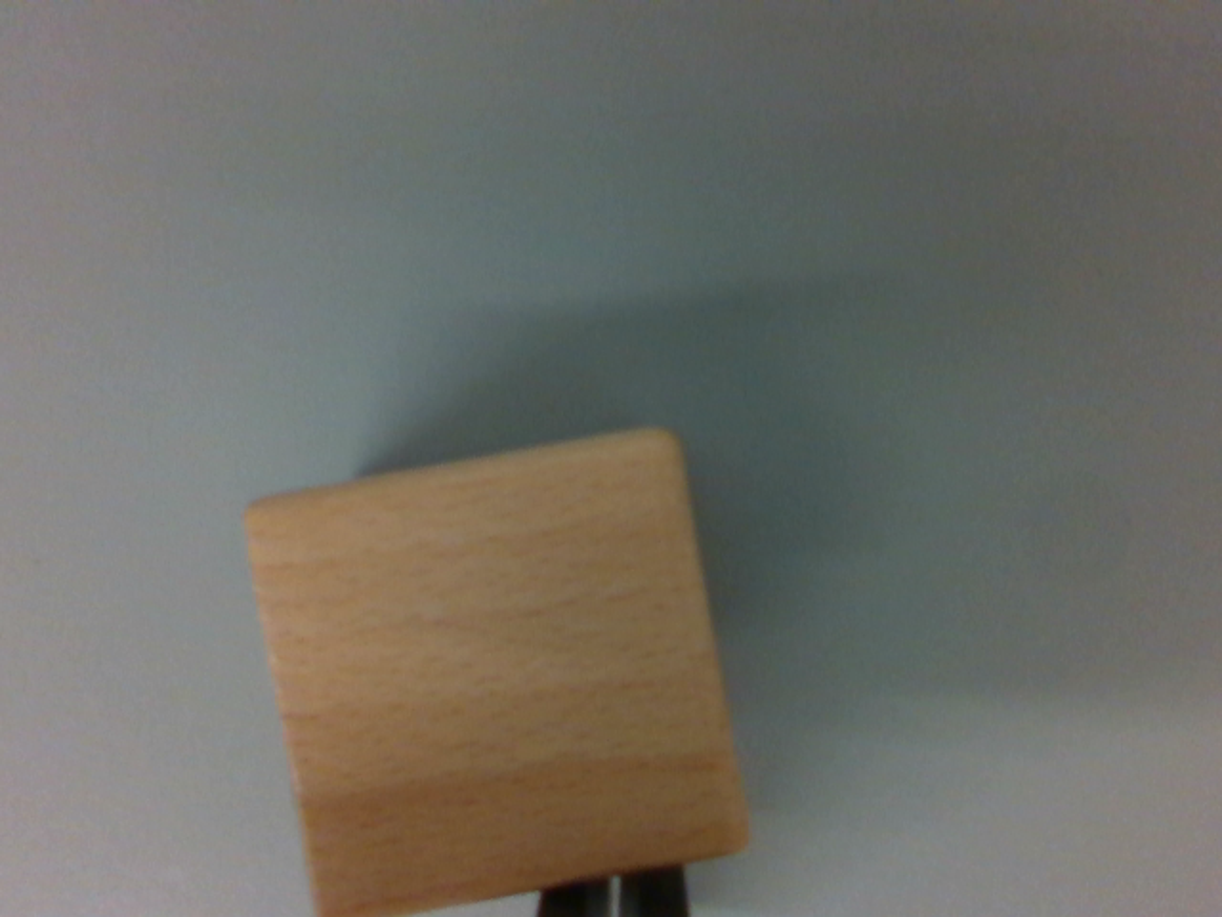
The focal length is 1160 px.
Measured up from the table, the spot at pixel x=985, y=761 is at 0.0 centimetres.
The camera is 15.6 centimetres above the table.
